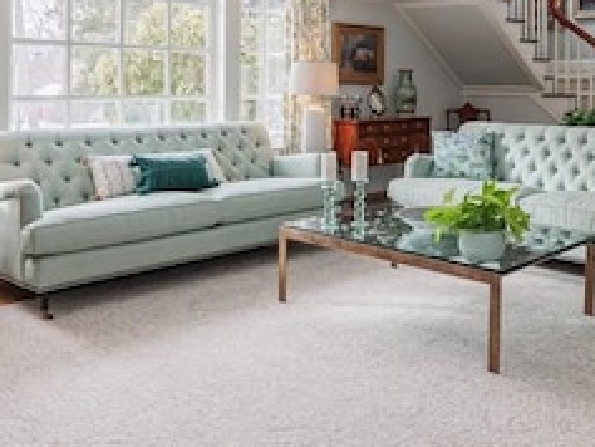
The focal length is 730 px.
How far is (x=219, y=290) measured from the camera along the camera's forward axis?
163 inches

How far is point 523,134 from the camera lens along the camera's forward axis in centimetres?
485

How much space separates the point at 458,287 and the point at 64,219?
79.9 inches

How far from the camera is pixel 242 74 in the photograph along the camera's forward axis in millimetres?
5830

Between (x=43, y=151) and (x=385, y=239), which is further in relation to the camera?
(x=43, y=151)

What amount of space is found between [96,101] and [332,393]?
3087 millimetres

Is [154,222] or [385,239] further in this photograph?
[154,222]

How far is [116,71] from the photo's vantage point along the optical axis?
5162 millimetres

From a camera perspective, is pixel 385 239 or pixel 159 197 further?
pixel 159 197

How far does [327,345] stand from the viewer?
325 cm

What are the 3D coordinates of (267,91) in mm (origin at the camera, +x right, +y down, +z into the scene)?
(-237, -1108, 6057)

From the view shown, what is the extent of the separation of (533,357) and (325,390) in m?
0.87

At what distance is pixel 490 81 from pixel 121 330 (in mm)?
5062

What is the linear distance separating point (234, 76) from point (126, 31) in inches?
35.0

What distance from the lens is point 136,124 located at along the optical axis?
207 inches

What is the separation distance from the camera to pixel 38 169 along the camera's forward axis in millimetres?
4410

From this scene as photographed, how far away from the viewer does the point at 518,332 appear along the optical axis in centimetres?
326

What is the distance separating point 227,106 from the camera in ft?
18.6

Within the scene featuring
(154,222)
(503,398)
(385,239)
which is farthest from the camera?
(154,222)

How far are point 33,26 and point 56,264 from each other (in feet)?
5.88

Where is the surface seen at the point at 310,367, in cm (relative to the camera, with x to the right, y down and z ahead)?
(7, 55, 303)

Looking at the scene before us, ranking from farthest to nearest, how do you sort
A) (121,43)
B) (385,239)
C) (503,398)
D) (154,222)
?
(121,43), (154,222), (385,239), (503,398)

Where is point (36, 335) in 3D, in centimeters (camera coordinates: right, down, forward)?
(-112, 46, 357)
